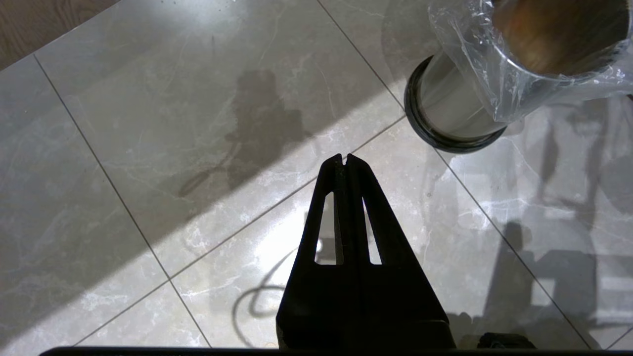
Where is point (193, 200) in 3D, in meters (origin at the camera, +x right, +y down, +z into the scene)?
(-0.257, 0.032, 0.667)

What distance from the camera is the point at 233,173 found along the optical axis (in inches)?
26.72

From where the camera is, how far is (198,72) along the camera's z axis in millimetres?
718

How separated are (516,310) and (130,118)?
89.7 centimetres

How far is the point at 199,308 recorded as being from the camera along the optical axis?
63.4cm

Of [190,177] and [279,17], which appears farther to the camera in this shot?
[279,17]

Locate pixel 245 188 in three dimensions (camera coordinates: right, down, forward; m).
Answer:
(-0.150, 0.007, 0.674)

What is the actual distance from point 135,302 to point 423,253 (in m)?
0.587

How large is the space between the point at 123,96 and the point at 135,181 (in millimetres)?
198

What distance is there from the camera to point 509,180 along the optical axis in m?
0.681

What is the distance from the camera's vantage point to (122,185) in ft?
2.206

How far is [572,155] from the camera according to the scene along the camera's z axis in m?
0.687

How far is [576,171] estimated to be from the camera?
2.239 ft

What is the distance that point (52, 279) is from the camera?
25.71 inches

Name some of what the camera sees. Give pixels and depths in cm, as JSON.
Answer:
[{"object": "trash bin", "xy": [455, 109], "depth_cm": 56.7}]

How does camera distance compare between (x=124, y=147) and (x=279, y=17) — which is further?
(x=279, y=17)

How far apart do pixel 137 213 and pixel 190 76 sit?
32.0 cm
